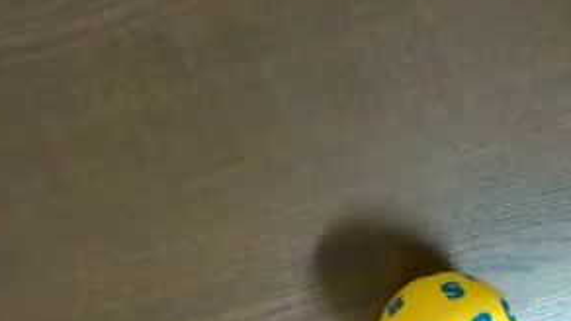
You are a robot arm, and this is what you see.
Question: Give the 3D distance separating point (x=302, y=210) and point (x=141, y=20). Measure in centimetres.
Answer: 11.6

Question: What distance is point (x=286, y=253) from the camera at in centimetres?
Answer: 31.2

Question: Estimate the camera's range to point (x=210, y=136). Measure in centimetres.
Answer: 30.6

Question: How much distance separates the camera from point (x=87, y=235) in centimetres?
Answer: 30.6

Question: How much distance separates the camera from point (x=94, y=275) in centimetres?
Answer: 30.8

